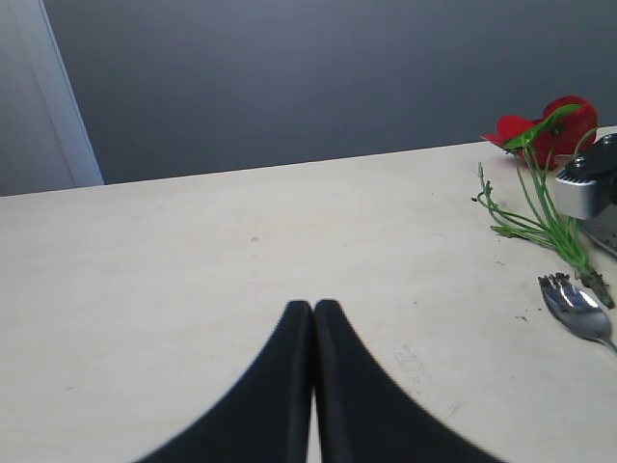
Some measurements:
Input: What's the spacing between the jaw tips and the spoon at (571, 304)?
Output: 34.5 cm away.
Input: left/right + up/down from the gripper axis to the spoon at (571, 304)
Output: It's 21.2 cm right and 13.5 cm down in the gripper's frame.
